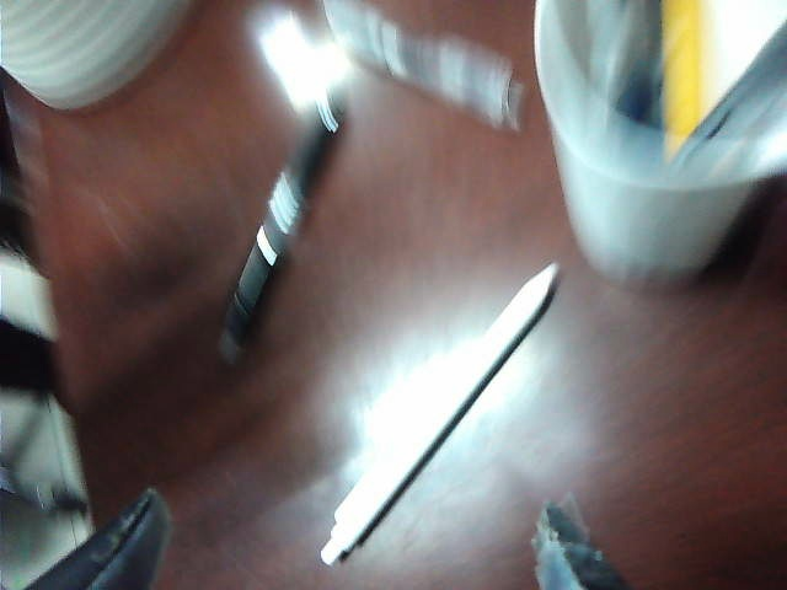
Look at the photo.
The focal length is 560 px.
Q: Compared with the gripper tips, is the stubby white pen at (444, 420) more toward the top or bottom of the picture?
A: Top.
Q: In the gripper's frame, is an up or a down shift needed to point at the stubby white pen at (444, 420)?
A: Down.
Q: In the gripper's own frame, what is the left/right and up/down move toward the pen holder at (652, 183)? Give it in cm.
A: 7.3 centimeters right, then 2.9 centimeters up.
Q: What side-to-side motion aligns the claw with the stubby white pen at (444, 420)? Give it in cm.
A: 2.4 centimeters right.
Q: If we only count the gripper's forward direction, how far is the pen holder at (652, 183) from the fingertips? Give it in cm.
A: 7.9 centimeters.
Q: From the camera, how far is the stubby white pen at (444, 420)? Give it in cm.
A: 22.5 centimeters.
